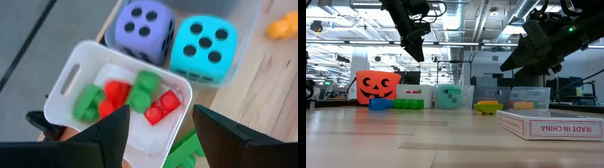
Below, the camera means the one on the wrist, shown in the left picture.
[request] I'm the arm. In my wrist camera, how far is the purple die located at (141, 28) above or below where I'm pointing?
[reply] Up by 5.8 centimetres
[request] Tell me whether the purple die located at (141, 28) is left or right of the end effector.
[reply] Left
[request] How much should the hand move in the plane normal to the approach direction to point right at the teal die located at (204, 44)?
[reply] Right by 6.1 centimetres, up by 3.8 centimetres
